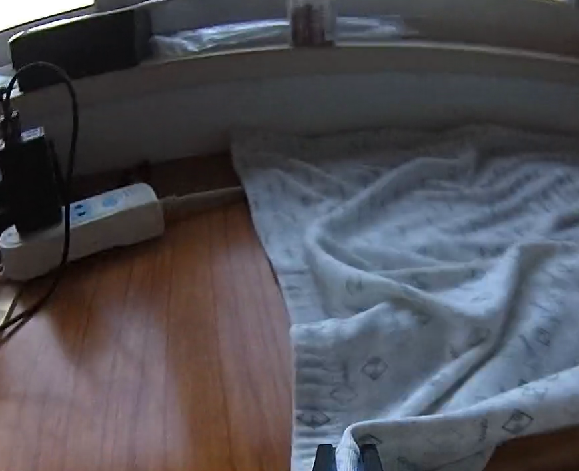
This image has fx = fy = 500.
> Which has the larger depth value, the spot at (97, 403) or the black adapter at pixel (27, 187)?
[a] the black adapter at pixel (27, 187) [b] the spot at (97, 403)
[a]
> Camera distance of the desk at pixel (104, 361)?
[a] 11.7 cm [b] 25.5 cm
[b]
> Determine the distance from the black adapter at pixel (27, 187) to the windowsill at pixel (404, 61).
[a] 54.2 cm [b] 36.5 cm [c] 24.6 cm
[b]
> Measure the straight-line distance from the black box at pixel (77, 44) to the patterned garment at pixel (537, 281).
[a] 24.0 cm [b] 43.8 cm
[b]
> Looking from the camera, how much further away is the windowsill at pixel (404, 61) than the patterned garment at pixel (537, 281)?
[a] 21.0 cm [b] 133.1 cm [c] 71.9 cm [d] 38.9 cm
[a]
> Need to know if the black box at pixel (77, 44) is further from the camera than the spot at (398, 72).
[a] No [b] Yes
[a]
